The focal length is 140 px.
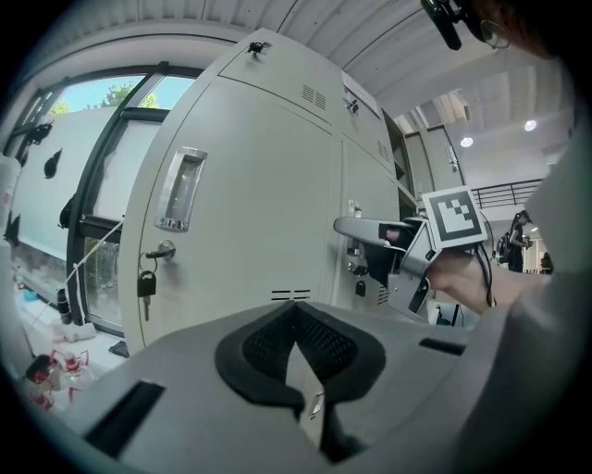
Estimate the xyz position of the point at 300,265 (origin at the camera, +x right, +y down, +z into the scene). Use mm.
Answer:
(11, 47, 214)

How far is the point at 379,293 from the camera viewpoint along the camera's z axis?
0.320 meters

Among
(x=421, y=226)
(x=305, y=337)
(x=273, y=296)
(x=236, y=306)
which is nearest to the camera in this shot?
(x=305, y=337)

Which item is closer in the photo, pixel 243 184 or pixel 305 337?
pixel 305 337

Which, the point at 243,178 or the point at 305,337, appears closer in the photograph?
the point at 305,337

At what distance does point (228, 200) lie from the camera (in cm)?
16.9

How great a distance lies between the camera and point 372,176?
1.081ft

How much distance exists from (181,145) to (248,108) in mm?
126

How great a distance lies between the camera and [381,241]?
16.0cm

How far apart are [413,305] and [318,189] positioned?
223mm

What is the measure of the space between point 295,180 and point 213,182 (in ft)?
0.403

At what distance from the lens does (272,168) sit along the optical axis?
7.83 inches

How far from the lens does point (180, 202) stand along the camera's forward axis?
14.1 centimetres

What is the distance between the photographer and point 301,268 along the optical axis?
8.44 inches

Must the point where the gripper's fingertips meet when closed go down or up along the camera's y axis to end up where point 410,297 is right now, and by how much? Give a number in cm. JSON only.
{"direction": "down", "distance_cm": 2.1}

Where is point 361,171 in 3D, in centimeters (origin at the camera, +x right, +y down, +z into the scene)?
(16.6, -15.4, 30.5)

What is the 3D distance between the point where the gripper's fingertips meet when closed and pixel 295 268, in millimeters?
100

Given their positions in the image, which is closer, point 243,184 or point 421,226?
point 421,226

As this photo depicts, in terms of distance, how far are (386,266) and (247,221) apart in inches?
8.56

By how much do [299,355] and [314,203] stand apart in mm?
270

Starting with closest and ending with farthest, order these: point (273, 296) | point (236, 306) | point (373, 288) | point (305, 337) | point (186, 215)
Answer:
point (305, 337) → point (186, 215) → point (236, 306) → point (273, 296) → point (373, 288)

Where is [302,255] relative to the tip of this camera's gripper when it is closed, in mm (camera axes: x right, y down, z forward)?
(6, -20, 106)

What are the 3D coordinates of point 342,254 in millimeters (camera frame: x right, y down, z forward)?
(94, 37, 256)

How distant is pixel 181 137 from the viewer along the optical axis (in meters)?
0.137

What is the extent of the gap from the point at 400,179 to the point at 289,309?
89.6 centimetres

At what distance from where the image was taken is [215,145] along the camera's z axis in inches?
6.29

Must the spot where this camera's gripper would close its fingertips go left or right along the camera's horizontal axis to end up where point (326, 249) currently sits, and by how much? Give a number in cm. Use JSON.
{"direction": "right", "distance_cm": 4.9}
